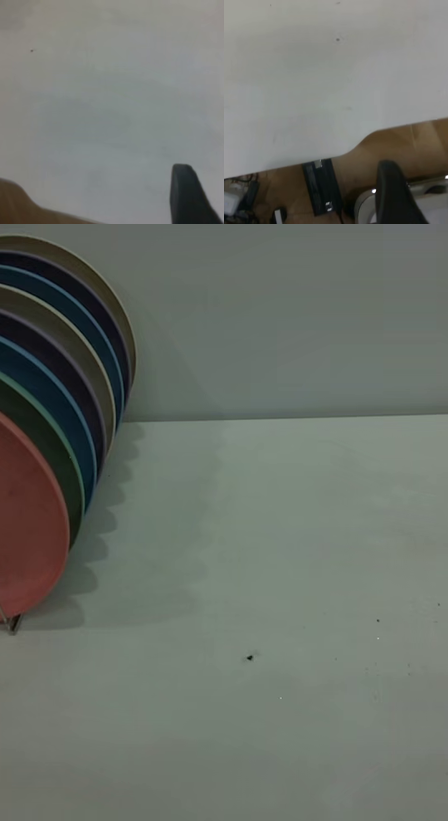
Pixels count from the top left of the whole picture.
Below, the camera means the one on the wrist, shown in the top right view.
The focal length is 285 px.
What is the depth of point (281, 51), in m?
0.40
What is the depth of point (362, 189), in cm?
131.2
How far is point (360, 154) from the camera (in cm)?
132.8
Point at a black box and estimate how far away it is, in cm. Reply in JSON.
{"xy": [319, 186], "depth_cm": 129.2}
